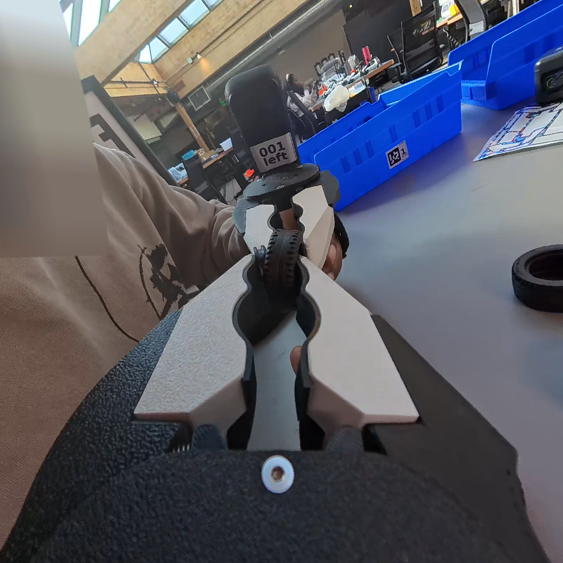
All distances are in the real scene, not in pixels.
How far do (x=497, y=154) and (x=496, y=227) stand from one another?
0.176 meters

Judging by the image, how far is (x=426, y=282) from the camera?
0.243 metres

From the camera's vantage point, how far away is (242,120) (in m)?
0.227

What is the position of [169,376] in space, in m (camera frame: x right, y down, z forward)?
(-0.029, 0.025, 0.071)

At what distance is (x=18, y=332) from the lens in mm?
180

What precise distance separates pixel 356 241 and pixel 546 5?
63.2cm

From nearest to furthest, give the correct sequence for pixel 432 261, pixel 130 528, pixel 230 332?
pixel 130 528 < pixel 230 332 < pixel 432 261

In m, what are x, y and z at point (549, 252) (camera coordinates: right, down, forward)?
(0.176, -0.020, 0.180)

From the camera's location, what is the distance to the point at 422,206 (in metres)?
0.350

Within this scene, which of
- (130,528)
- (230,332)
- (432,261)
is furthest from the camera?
(432,261)

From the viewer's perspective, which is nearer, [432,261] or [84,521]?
[84,521]

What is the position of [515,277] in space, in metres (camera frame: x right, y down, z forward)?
(0.153, -0.003, 0.179)

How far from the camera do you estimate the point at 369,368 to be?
0.074 m

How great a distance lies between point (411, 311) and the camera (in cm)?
22.5

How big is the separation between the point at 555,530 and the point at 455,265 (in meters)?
0.181

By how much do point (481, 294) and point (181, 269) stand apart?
365mm

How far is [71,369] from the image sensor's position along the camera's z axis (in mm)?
197

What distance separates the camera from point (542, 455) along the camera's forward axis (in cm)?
12.3

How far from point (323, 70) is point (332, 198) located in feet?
18.035

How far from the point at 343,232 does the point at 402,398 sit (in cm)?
18.4

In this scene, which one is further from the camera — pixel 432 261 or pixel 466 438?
pixel 432 261

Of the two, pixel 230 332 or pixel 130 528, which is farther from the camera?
pixel 230 332

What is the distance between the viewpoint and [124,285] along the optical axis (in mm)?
269
